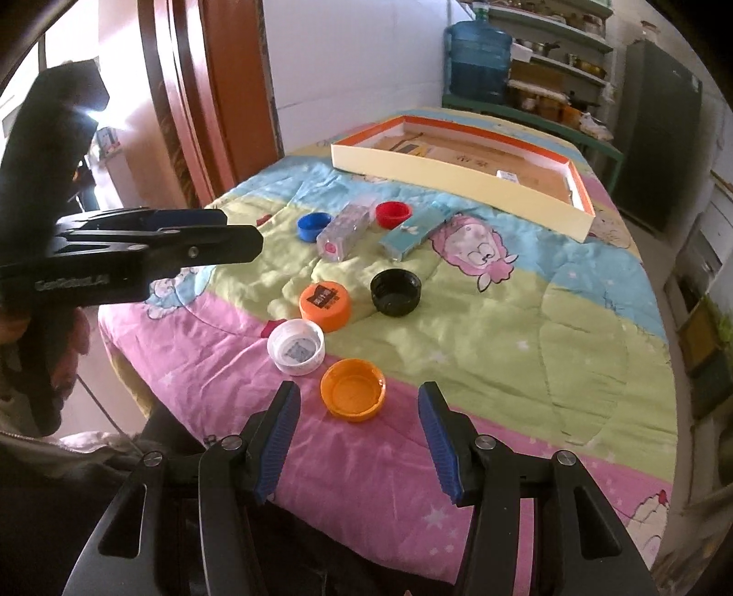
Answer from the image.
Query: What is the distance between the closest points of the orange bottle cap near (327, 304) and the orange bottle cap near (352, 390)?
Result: 2.6 centimeters
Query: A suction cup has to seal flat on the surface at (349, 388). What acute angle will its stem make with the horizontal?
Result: 86°
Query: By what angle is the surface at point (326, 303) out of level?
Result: 2°
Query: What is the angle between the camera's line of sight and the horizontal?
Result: 48°
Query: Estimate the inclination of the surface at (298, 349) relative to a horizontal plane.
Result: 21°
